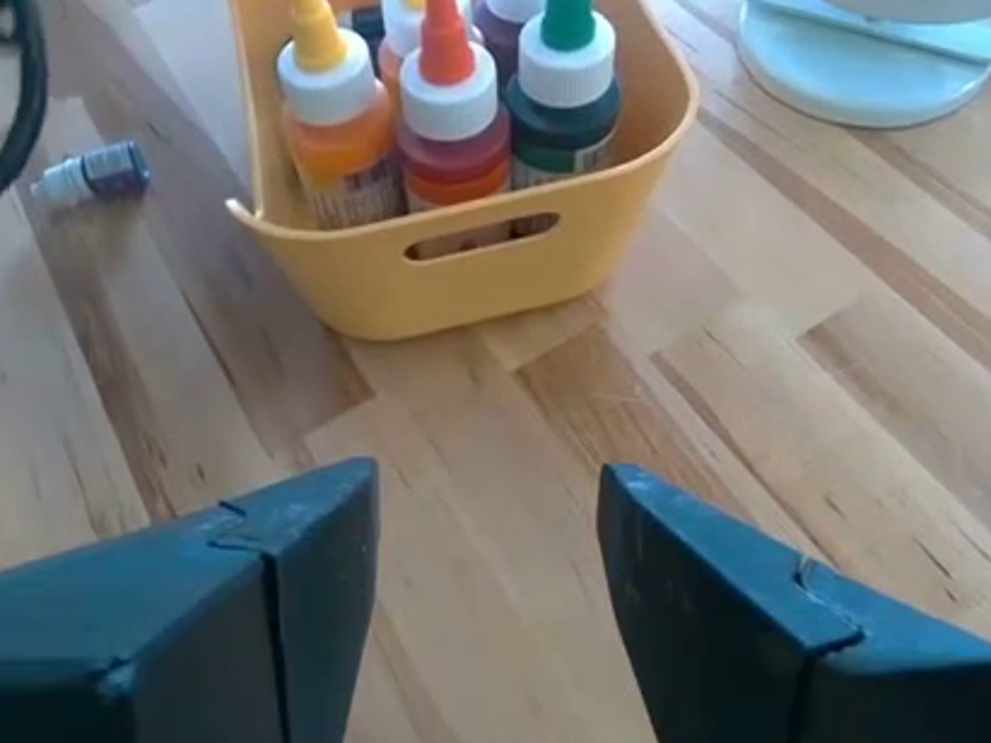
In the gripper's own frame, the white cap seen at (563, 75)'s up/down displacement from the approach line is 5.4 cm up.
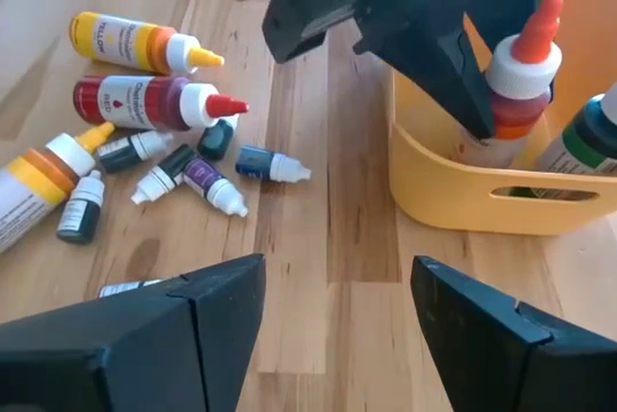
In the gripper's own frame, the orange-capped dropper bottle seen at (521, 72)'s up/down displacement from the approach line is 5.4 cm up.
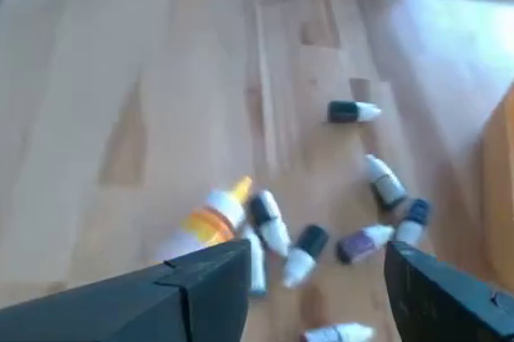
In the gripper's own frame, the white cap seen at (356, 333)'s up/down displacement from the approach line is 12.4 cm down.
